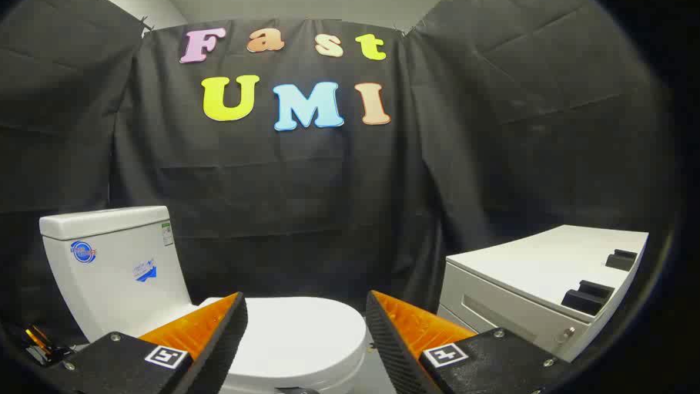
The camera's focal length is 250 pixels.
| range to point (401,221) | 1.24 meters. |
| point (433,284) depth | 1.05 meters. |
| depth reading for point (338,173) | 1.18 meters. |
